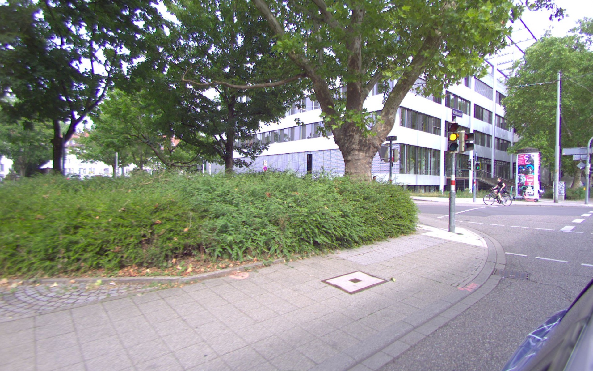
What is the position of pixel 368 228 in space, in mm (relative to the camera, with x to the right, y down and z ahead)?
(1700, 995, 6833)

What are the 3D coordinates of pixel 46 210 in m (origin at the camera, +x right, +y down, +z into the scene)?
(-3.68, 0.40, 4.58)

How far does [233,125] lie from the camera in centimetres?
1681

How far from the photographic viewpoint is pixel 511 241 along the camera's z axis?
309 inches

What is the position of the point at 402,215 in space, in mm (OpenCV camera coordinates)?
(2862, 856, 8005)

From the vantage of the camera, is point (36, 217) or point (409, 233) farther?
point (409, 233)

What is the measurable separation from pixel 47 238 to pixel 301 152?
40.3 meters

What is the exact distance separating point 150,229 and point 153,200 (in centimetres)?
49

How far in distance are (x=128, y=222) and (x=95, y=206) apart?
792 mm

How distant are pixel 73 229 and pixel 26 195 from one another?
1498 mm

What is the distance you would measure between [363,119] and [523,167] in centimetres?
2398

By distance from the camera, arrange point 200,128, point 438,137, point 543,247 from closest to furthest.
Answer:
point 543,247
point 200,128
point 438,137

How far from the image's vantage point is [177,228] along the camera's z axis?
4.80 metres

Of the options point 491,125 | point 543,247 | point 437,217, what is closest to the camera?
point 543,247

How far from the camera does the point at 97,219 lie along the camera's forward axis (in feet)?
15.0

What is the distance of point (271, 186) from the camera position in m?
6.40

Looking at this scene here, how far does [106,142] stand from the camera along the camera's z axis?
73.4ft

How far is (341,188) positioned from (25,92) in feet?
32.4

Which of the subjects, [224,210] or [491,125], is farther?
[491,125]

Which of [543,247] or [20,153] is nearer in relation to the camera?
[543,247]

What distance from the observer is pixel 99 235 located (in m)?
4.45

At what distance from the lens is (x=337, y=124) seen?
7.12 metres

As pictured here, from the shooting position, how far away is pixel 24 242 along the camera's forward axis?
13.7 ft
